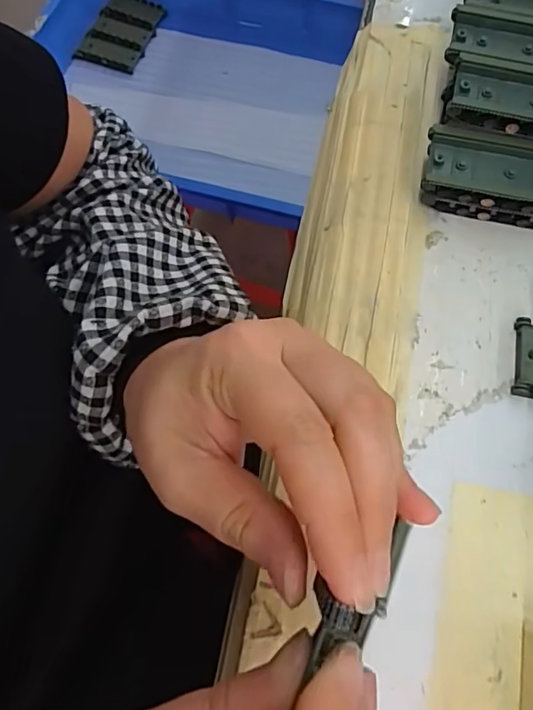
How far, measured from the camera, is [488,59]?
0.273m

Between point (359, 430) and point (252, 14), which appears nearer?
point (359, 430)

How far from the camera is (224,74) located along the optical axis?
0.686 m

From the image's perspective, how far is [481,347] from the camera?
28.2 cm

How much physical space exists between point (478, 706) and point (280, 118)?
63.8cm

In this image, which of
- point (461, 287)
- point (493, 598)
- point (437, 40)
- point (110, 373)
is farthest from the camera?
point (437, 40)

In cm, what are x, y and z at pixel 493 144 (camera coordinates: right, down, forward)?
(14.0, -13.1, 27.7)

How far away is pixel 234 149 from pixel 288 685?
24.85 inches

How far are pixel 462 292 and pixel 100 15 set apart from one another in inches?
29.26

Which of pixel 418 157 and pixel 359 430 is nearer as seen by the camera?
pixel 359 430

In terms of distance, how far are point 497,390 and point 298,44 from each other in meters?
0.679

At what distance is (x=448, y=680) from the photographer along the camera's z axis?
0.835 ft

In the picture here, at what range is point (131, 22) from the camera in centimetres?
70.9

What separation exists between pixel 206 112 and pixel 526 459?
61.3 centimetres

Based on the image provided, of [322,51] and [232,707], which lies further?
[322,51]

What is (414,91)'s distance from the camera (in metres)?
0.323

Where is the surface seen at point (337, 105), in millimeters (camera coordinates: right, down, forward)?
(52, -184, 336)

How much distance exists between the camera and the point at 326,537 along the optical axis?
0.145m

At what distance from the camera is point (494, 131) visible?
27.3 centimetres

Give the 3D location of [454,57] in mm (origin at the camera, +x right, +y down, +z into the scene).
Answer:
(119, -189, 276)

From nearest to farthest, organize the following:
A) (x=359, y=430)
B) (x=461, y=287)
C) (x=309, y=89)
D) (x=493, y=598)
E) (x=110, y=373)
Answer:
(x=359, y=430) → (x=110, y=373) → (x=493, y=598) → (x=461, y=287) → (x=309, y=89)

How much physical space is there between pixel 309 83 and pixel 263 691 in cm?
70.5

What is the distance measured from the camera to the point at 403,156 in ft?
1.012
